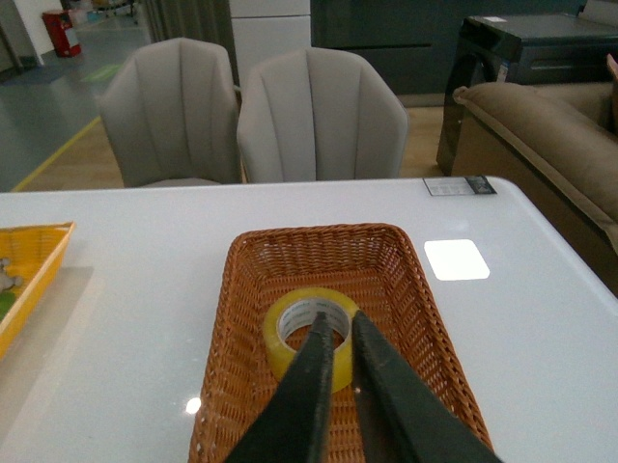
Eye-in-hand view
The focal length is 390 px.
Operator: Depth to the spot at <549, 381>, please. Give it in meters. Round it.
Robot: Around 0.44 m
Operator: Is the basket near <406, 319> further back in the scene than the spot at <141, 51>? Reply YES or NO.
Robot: NO
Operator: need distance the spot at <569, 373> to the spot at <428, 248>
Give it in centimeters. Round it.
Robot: Around 25 cm
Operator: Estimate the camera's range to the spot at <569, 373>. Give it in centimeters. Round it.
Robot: Around 45 cm
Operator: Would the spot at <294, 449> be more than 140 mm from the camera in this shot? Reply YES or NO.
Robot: NO
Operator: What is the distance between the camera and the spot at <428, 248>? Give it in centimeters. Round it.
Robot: Around 62 cm
